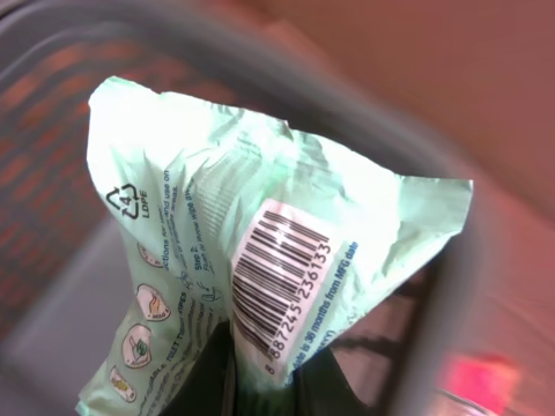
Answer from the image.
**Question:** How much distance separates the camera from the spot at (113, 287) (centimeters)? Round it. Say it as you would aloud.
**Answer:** thirty-nine centimetres

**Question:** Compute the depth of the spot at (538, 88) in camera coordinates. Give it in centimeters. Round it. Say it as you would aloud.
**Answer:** forty-five centimetres

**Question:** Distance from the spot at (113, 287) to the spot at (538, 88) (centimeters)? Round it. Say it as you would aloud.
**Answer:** fifty-three centimetres

